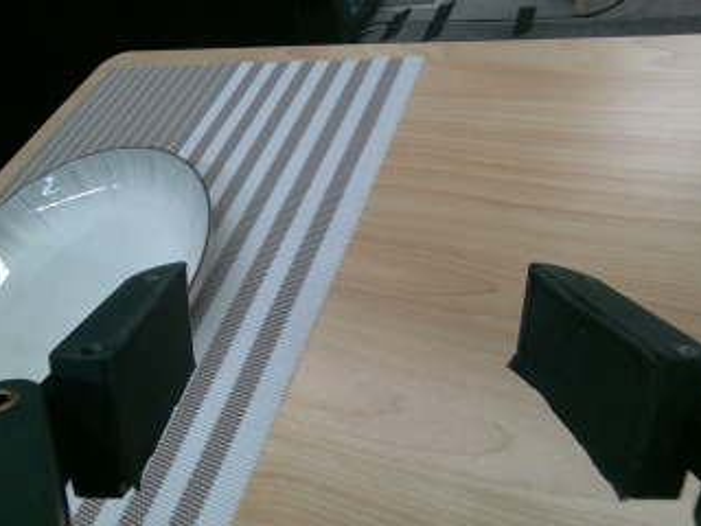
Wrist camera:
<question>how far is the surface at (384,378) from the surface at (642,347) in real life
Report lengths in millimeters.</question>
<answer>143</answer>
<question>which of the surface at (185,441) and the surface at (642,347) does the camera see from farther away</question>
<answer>surface at (185,441)</answer>
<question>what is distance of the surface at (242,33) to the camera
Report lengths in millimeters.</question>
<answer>932</answer>
